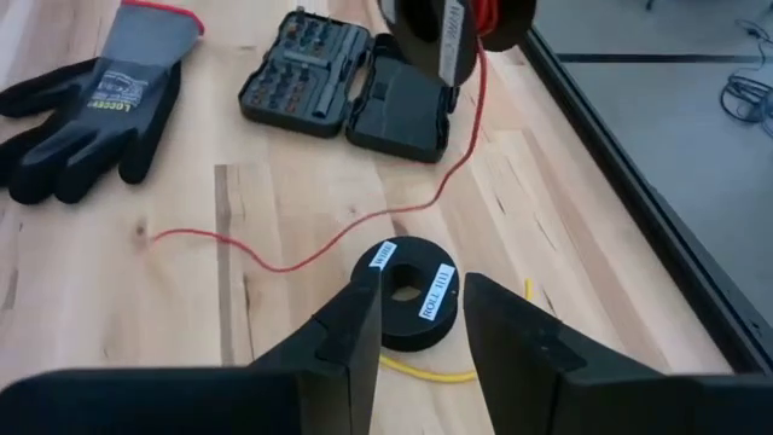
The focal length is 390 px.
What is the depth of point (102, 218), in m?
0.28
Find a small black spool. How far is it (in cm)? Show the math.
Pixel: (419, 267)
Opposite edges: (389, 240), (435, 342)
Apparent size = √((435 - 389)² + (342 - 240)²) = 112 px
Physical size ≈ 7.1 cm
Depth = focal length × physical size / apparent size = 390 × 7.1 / 112 = 24.7 cm
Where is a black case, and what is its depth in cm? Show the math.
Pixel: (294, 96)
Opposite edges: (263, 61), (453, 108)
Apparent size = √((453 - 263)² + (108 - 61)²) = 196 px
Physical size ≈ 18.5 cm
Depth = focal length × physical size / apparent size = 390 × 18.5 / 196 = 36.8 cm
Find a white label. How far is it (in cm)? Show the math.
Pixel: (443, 276)
Opposite edges: (426, 318), (448, 266)
Apparent size = √((448 - 426)² + (318 - 266)²) = 56 px
Physical size ≈ 3.6 cm
Depth = focal length × physical size / apparent size = 390 × 3.6 / 56 = 25.1 cm
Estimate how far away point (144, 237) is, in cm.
27.2
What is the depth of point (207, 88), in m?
0.36
